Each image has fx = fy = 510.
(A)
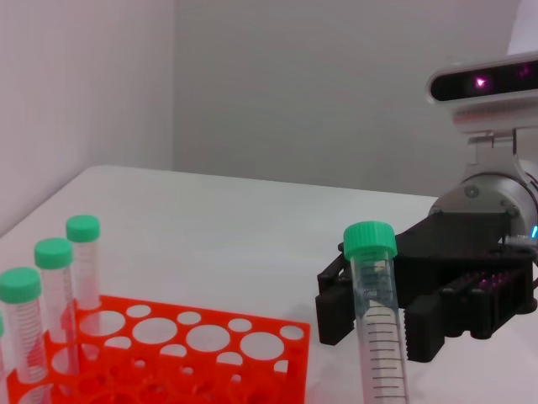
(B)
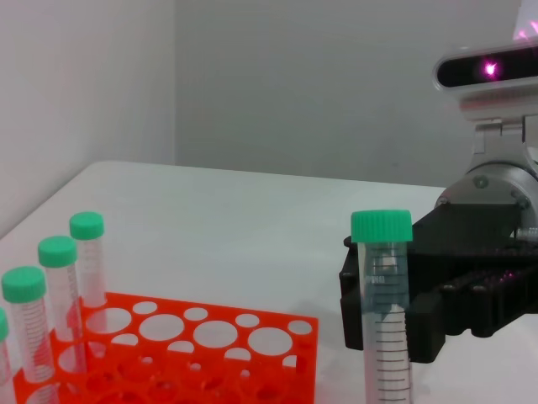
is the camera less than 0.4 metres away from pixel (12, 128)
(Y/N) N
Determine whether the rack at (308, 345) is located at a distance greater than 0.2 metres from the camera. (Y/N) Y
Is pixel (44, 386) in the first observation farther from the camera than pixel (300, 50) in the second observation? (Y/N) N
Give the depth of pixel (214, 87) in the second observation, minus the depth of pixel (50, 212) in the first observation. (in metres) 0.469 metres
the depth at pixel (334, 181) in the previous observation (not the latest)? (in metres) 1.164 metres
